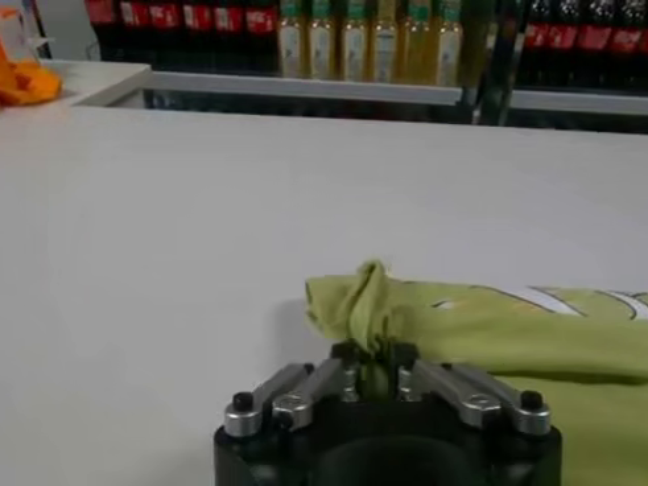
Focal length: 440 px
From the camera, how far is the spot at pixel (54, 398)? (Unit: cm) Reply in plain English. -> The spot at pixel (54, 398) sits about 21.5cm away.
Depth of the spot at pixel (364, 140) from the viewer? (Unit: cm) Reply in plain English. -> Approximately 47.3cm.
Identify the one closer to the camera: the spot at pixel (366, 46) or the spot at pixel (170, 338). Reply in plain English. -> The spot at pixel (170, 338) is the nearer one.
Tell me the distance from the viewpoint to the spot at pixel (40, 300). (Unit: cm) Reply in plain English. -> Roughly 27.3cm from the viewpoint.
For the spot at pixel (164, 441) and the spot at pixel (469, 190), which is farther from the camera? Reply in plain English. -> My answer is the spot at pixel (469, 190).
